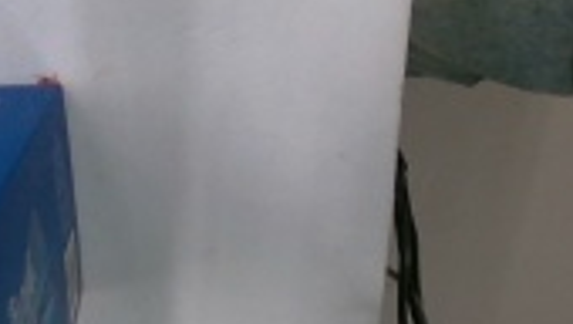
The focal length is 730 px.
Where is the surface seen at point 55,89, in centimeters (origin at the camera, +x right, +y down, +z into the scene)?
(-9.3, -2.9, 28.9)

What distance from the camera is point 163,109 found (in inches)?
11.98

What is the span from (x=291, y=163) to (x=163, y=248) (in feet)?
0.23

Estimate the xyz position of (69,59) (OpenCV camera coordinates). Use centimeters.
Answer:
(-8.8, -4.1, 29.1)

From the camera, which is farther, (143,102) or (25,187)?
(143,102)

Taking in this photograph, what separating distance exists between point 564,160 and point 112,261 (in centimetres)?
90.3

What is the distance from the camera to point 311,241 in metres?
0.34

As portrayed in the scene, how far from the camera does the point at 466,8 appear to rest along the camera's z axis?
1.340 feet

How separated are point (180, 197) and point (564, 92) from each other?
0.26 meters

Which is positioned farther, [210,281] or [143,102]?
[210,281]

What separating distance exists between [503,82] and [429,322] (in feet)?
2.57

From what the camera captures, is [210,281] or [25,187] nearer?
[25,187]

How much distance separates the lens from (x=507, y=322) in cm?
118.5

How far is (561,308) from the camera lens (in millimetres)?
1191

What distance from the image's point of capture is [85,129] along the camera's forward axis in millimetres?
303

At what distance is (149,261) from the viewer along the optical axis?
12.95 inches

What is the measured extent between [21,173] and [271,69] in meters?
0.12

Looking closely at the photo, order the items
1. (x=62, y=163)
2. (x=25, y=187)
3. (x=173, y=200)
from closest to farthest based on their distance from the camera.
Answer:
1. (x=25, y=187)
2. (x=62, y=163)
3. (x=173, y=200)

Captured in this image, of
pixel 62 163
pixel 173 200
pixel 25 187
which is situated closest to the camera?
pixel 25 187

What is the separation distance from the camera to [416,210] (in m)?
1.08

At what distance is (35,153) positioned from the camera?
240mm

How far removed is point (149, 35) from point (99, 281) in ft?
0.38

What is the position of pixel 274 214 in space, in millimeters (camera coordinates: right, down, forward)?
(-6, 23, 329)
